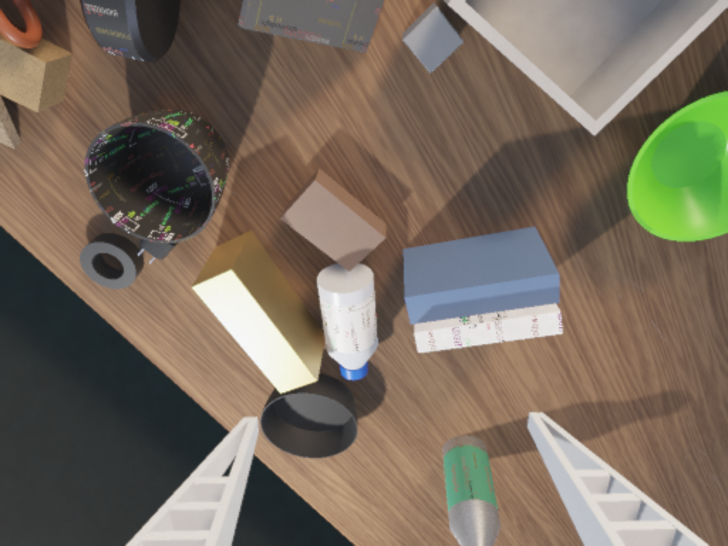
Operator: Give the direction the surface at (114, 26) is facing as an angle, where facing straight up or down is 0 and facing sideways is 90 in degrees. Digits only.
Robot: 22
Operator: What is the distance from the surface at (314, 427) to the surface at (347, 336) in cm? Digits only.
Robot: 21.3
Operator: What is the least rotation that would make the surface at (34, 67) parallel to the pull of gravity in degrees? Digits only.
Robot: 89
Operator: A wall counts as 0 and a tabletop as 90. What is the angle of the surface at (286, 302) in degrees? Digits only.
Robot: 0
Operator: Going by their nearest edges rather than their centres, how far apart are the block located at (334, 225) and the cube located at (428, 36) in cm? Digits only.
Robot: 12.7
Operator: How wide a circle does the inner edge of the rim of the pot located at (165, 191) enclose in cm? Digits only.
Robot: 9.7
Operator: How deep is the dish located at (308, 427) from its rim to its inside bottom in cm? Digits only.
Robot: 3.6
